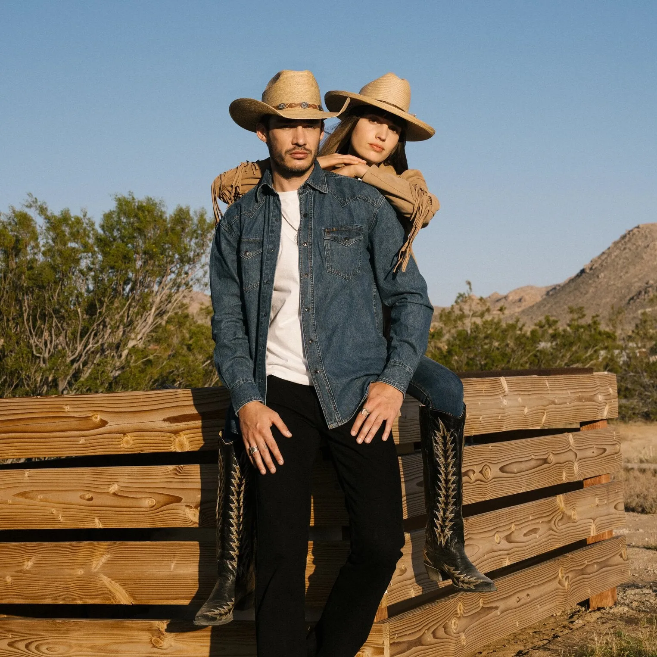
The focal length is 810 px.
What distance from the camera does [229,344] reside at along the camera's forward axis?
2.87m

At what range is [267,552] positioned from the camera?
8.84 ft

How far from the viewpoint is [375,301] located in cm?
297

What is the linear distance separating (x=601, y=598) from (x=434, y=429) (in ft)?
8.36

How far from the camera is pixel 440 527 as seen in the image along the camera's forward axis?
304 cm

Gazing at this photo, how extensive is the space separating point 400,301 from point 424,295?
0.29 ft

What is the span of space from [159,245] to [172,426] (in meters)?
9.73

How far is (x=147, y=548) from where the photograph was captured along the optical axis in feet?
11.0

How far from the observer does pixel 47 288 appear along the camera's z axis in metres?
11.6

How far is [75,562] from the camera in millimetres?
3422

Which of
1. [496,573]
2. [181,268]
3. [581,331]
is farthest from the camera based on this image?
[581,331]

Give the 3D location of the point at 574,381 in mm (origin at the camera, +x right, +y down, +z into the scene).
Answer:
(1429, 306, 4711)

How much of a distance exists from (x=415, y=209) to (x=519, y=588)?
221cm

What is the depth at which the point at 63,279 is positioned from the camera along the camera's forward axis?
459 inches

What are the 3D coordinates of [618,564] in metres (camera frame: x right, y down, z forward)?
(1.80, 1.46, 5.02)

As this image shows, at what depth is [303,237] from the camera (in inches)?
113

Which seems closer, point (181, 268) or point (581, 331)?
point (181, 268)

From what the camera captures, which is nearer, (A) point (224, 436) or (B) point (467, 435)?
(A) point (224, 436)

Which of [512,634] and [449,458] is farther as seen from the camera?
[512,634]

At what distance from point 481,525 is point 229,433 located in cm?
150

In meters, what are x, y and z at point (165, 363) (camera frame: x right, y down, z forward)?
(-2.46, 0.53, 12.21)

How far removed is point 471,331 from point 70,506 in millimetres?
13181

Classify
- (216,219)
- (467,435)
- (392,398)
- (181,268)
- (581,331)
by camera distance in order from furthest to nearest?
(581,331), (181,268), (467,435), (216,219), (392,398)
